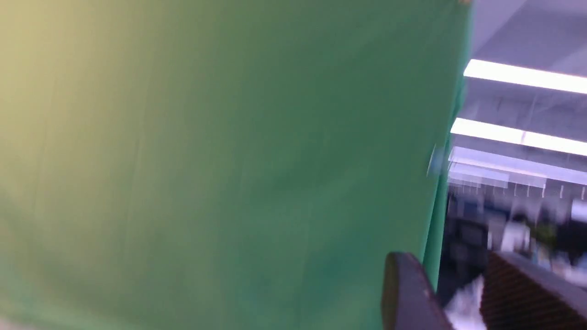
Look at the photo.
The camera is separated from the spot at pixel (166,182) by 58.5 cm.
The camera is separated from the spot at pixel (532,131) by 400.3 cm.
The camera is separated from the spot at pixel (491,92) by 407.5 cm.
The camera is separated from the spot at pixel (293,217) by 56.7 cm.
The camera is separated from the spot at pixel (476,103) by 411.2 cm.
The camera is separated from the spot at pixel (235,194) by 57.4 cm.
